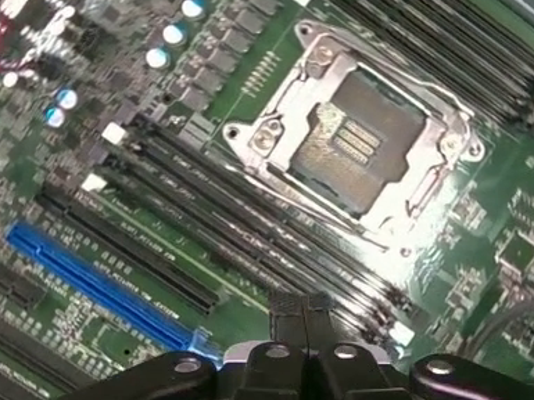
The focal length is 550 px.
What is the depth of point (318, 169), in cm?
24.3
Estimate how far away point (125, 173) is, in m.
0.237
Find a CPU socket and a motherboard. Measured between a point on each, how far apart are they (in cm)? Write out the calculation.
CPU socket: pixel (357, 140), depth ≈ 24.5 cm
Motherboard: pixel (271, 98), depth ≈ 24.4 cm
Difference in the image plane ≈ 4.3 cm
Depth difference = 24.5 - 24.4 = 0.1 cm
Total distance = sqrt(difference in the image plane^2 + depth difference^2) = sqrt(4.3^2 + 0.1^2) = 4.3 cm
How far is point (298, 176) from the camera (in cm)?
24.5
